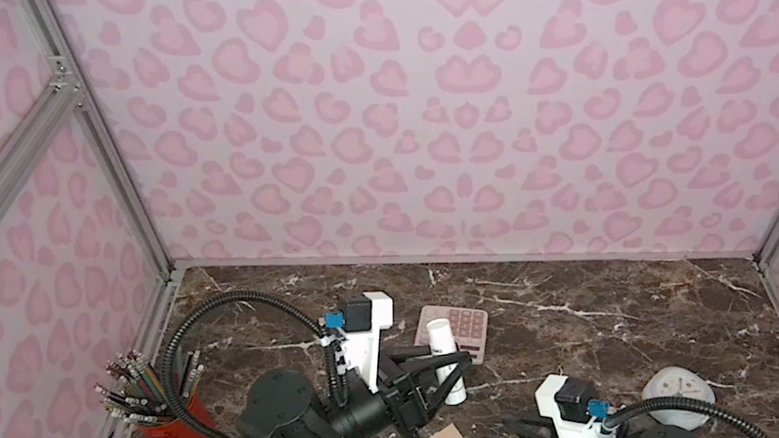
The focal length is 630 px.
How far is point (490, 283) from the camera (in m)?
1.195
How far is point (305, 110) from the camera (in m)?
1.025
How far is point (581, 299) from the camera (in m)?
1.171
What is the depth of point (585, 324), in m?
1.134
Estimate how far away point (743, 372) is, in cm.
106.1
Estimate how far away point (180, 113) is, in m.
1.025
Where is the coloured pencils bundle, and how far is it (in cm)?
(132, 389), 86.0 cm
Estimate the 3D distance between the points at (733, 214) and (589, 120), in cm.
36.9
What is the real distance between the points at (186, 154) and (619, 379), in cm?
83.0
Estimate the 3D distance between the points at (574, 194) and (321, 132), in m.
0.467
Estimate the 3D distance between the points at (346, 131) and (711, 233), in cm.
72.6
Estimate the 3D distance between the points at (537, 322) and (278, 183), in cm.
52.8
